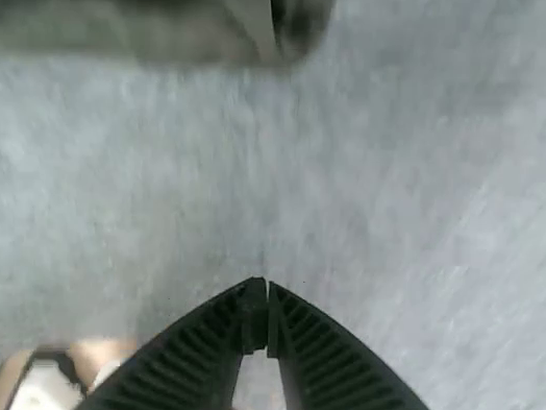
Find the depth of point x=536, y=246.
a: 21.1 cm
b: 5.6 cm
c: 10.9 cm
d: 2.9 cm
a
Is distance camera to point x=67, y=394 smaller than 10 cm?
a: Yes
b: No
b
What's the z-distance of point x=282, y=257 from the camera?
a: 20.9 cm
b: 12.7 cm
a
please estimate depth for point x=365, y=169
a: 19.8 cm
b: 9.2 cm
a
